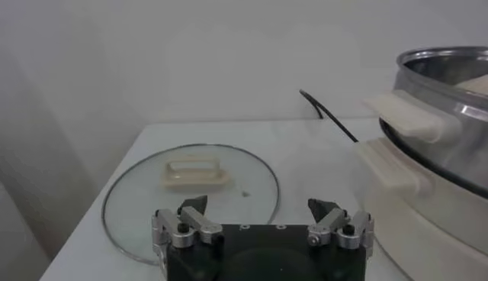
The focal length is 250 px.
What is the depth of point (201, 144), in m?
0.54
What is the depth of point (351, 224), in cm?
16.0
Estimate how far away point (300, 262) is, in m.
0.13
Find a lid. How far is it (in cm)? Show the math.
Location: (146, 190)
Edge pixels: (105, 227), (268, 167)
Apparent size = √((268 - 105)² + (227 - 167)²) = 174 px
True size ≈ 28.2 cm
Depth = focal length × true size / apparent size = 250 × 28.2 / 174 = 40.5 cm
